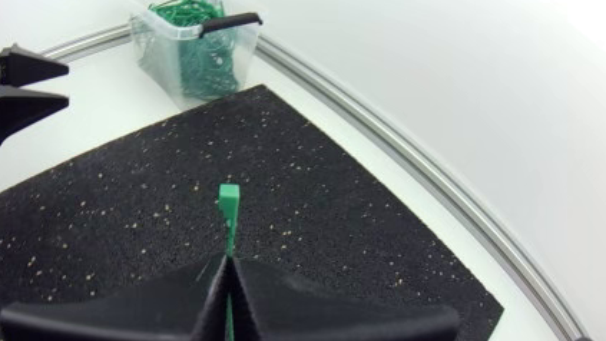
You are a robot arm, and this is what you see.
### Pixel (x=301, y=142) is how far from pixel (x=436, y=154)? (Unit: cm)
Somewhere around 25.2 cm.

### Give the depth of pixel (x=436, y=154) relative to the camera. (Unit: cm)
Approximately 56.7 cm.

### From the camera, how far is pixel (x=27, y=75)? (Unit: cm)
25.6 cm, roughly.

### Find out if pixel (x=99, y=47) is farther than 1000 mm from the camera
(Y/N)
N

